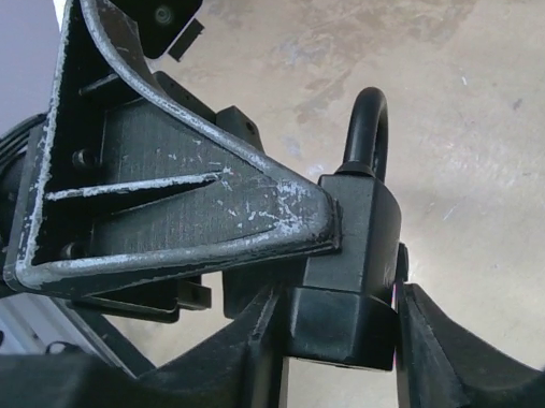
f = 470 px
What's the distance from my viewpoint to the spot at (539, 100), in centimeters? About 35.0 cm
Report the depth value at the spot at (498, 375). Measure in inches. About 2.6 in
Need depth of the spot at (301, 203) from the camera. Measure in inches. About 4.5 in
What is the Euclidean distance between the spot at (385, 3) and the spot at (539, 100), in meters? About 0.197 m
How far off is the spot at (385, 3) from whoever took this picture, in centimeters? About 46.8 cm
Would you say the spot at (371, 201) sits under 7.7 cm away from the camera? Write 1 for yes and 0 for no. 0
